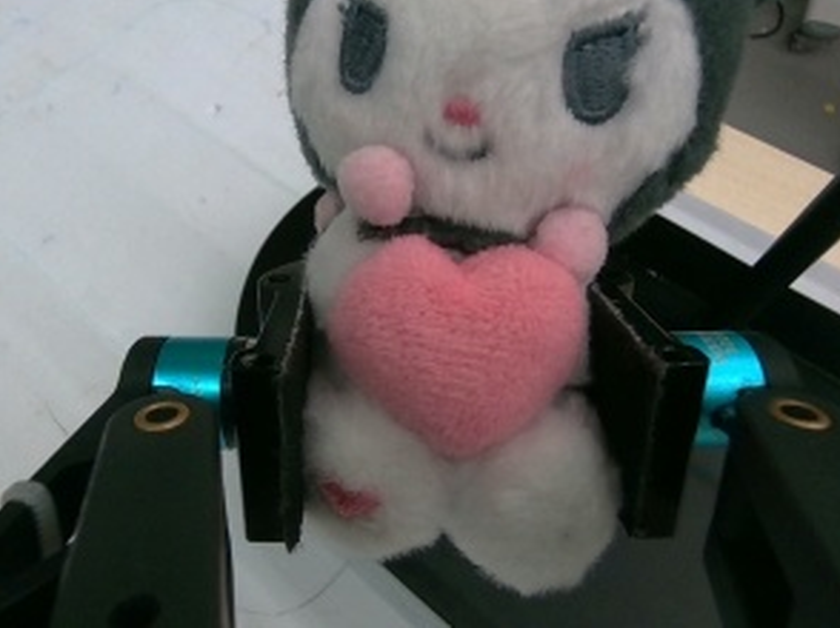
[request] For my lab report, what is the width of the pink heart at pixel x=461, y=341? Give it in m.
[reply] 0.022 m.
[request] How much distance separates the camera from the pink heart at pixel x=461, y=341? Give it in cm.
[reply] 5.7 cm.
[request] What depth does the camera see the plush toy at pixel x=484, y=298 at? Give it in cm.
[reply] 5.8 cm.
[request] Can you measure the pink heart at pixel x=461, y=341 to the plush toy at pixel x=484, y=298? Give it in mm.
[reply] 5 mm.
